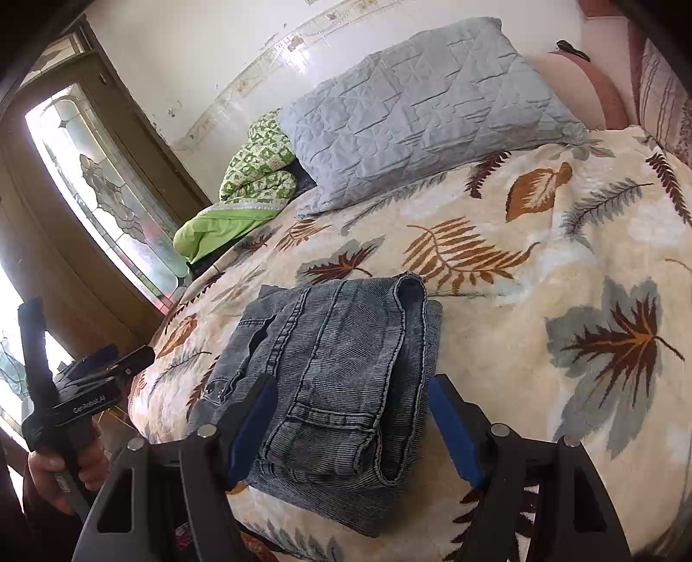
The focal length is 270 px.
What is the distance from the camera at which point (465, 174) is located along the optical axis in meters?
0.40

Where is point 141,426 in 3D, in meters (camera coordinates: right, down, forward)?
(-0.445, 0.259, 0.390)

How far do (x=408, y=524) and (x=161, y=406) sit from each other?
45.0cm

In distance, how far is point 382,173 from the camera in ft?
1.52

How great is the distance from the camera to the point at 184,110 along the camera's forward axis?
0.85 meters

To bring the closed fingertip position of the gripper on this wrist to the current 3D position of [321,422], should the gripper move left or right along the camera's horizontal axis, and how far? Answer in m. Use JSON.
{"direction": "left", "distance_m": 0.020}

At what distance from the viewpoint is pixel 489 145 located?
37.6 cm

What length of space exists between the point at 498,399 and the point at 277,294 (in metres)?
0.25

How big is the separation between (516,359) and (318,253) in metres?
0.36

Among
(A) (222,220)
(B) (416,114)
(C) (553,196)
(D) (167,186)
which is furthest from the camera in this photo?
(D) (167,186)

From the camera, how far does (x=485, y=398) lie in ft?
0.53

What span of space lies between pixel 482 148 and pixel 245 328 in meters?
0.49

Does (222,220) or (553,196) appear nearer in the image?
(553,196)

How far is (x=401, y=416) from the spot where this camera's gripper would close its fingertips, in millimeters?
54

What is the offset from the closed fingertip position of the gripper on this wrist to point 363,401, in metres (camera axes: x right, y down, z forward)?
(0.007, 0.026, 0.036)

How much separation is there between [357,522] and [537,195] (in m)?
0.41

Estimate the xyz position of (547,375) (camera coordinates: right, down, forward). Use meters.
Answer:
(0.133, 0.047, 0.139)

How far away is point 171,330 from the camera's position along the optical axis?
22.64 inches

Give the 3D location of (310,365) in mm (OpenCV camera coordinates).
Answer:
(-32, 47, 204)

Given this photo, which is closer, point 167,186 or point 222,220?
point 222,220

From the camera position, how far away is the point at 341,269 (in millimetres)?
375

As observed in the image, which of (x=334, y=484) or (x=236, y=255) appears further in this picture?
(x=236, y=255)

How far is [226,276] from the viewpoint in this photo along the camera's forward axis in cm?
63.4

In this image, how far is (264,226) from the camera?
0.69m

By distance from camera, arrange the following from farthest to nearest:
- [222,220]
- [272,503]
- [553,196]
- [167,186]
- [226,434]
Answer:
[167,186] > [222,220] > [553,196] > [272,503] > [226,434]

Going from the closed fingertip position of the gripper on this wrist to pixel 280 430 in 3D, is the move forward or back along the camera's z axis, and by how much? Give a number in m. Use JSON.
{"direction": "forward", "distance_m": 0.033}

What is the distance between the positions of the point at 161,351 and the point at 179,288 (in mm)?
647
